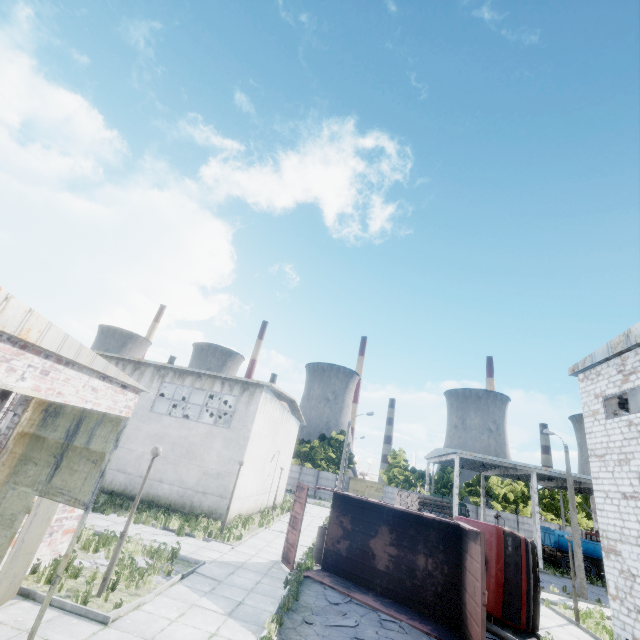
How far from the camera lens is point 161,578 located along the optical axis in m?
9.43

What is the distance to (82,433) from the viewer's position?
6.88 m

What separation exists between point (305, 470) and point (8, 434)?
46539 mm

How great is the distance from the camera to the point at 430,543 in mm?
11672

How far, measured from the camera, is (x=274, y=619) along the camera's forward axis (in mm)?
8055

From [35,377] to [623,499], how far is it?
67.9ft

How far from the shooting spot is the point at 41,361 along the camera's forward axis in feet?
24.8

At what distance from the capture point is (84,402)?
891 centimetres

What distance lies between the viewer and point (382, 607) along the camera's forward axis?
35.1ft

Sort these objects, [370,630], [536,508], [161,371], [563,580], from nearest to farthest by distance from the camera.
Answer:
[370,630] → [161,371] → [563,580] → [536,508]

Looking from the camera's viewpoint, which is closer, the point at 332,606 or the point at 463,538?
the point at 332,606

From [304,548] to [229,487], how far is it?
524 cm

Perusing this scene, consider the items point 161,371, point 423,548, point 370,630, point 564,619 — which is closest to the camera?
point 370,630

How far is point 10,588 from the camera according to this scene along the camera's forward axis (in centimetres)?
644

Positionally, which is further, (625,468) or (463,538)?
(625,468)

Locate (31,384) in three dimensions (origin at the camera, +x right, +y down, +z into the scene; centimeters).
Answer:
(-669, 150, 742)

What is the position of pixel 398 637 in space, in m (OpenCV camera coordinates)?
(2.22, 8.97, 9.04)

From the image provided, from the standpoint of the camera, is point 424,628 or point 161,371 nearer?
point 424,628

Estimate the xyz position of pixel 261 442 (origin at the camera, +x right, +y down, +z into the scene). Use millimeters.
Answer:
(-4039, 8458, 22094)

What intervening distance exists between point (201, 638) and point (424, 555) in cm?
803

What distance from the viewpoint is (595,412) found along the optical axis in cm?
1530

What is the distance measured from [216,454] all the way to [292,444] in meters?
15.1

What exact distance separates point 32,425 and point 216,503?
1356cm
